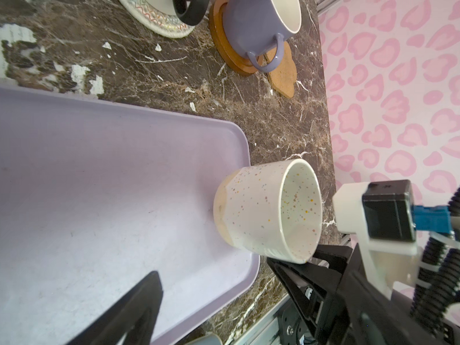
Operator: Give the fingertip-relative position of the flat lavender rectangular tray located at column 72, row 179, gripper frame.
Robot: 14.3cm to the left, 1.3cm up, 7.8cm forward
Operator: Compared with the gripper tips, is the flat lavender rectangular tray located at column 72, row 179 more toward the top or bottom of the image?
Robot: top
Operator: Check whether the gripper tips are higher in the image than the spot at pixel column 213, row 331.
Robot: yes
